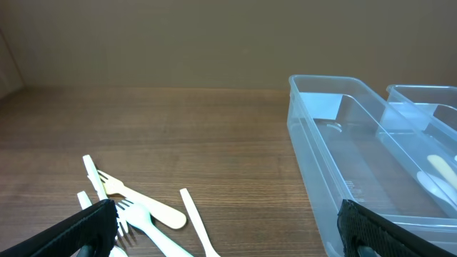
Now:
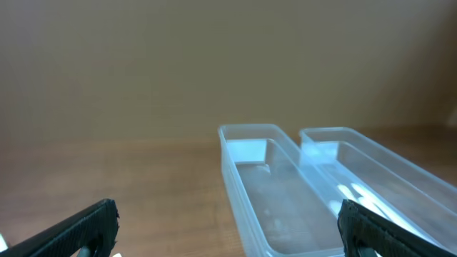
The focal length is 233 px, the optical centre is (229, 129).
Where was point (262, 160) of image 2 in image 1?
[333, 118]
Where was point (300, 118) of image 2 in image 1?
[383, 77]
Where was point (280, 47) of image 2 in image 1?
out of view
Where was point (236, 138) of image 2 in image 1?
[308, 90]
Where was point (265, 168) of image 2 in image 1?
[337, 127]
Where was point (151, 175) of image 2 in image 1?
[214, 123]
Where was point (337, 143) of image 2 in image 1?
[435, 106]
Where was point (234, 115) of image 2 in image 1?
[304, 68]
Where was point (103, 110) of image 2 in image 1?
[170, 56]
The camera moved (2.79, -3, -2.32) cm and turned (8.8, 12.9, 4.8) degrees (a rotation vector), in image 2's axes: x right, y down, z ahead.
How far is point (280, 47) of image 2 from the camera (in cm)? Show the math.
In image 1: out of view, so can't triangulate
Depth: about 60.9 cm
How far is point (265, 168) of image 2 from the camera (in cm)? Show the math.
In image 1: (337, 127)
Lens distortion: small
With the camera's turn undone = (337, 127) rotated by (-8.8, -12.9, -4.8) degrees = (280, 156)
Shift in x = 280 - 265 = 15 px
Pixels from centre = 280 - 229 = 51 px
Depth = (focal length * move right - pixels from centre * move ahead) / shift = (233 * 2.79 - 51 * (-2.32)) / 15 = (650.07 - (-118.32)) / 15 = 768.39 / 15 = 51.2 cm
